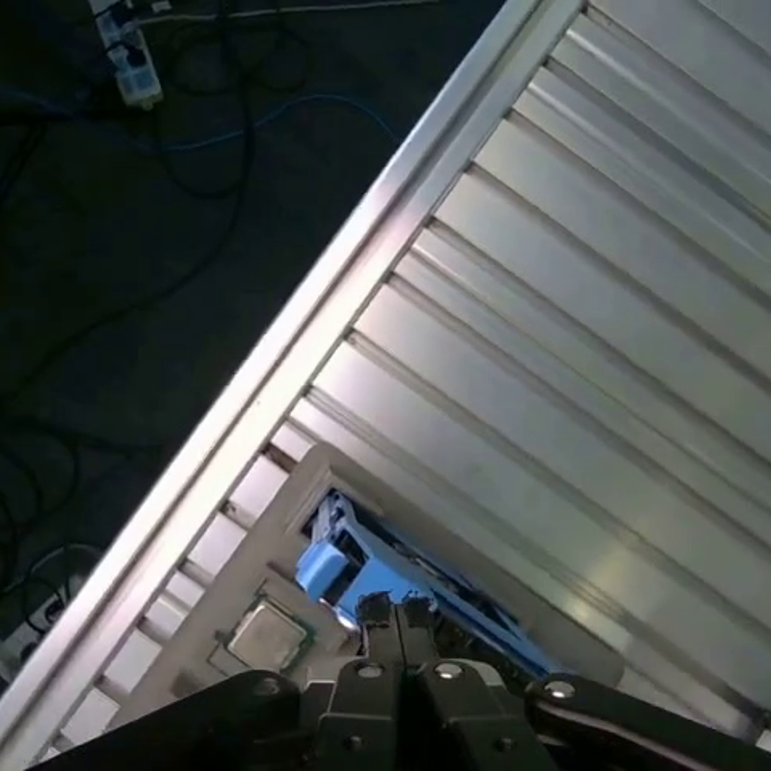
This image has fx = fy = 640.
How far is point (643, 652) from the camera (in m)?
0.358
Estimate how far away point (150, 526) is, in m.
0.351
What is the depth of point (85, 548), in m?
1.136
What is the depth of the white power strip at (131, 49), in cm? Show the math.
Real size ≈ 7.2 cm
Edges: (109, 58), (147, 44)
Size in pixels = sqrt((147 - 109)^2 + (58 - 44)^2) = 40 px
Depth = focal length * real size / size in pixels = 640 * 7.2 / 40 = 115.2 cm
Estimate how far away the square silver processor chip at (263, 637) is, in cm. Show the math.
Real size ≈ 3.5 cm
Edges: (241, 620), (293, 660)
Size in pixels = sqrt((293 - 241)^2 + (660 - 620)^2) = 66 px
Depth = focal length * real size / size in pixels = 640 * 3.5 / 66 = 33.9 cm
